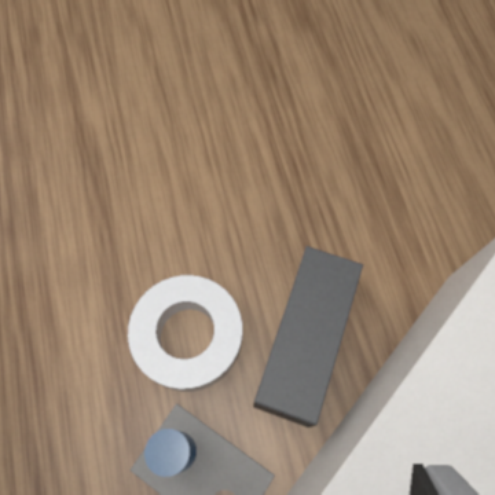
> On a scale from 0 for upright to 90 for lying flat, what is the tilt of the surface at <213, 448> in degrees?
90 degrees
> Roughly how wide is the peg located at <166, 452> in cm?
2.0 cm
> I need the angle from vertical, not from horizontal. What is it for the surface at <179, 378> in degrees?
90 degrees
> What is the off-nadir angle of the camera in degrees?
21 degrees
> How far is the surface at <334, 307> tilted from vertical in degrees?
90 degrees
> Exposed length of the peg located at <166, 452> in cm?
3.9 cm
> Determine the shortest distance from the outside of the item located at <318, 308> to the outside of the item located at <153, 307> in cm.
1.7 cm
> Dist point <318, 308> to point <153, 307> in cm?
9.0 cm
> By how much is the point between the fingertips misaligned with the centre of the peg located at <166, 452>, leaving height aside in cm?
2.2 cm
